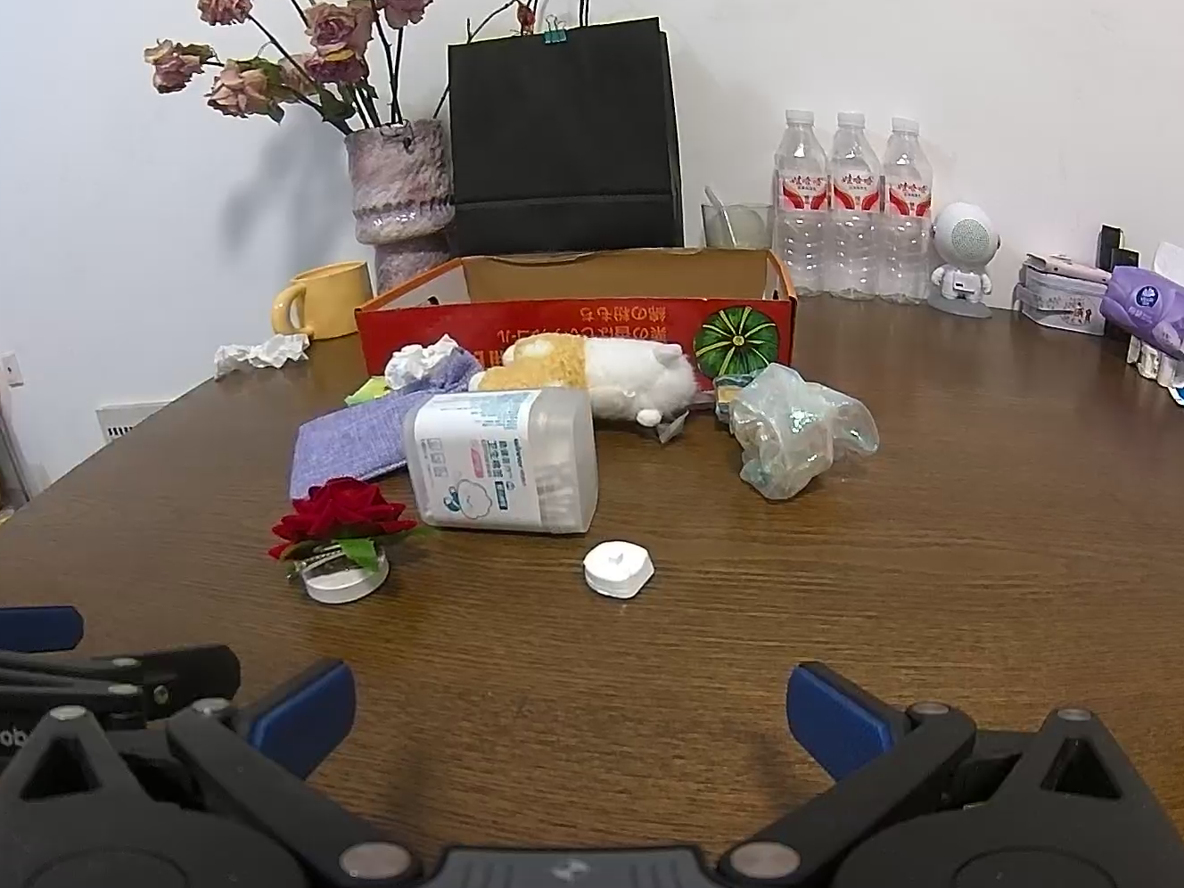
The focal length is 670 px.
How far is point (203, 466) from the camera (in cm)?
44.4
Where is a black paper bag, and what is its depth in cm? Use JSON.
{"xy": [563, 134], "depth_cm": 64.4}
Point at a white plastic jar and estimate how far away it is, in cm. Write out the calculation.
Location: (509, 459)
Opposite edges: (496, 391), (505, 528)
Apparent size = sqrt((505 - 496)^2 + (528 - 391)^2) = 137 px
True size: about 6.5 cm
Distance from the camera = focal length * true size / apparent size = 670 * 6.5 / 137 = 31.8 cm
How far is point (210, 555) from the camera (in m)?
0.336
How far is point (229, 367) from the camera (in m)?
0.654
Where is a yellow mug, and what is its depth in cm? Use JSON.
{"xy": [326, 294], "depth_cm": 69.7}
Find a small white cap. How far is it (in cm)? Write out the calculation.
Location: (618, 568)
Opposite edges: (584, 570), (653, 570)
Apparent size = 653 - 584 = 69 px
True size: about 3.0 cm
Distance from the camera = focal length * true size / apparent size = 670 * 3.0 / 69 = 29.1 cm
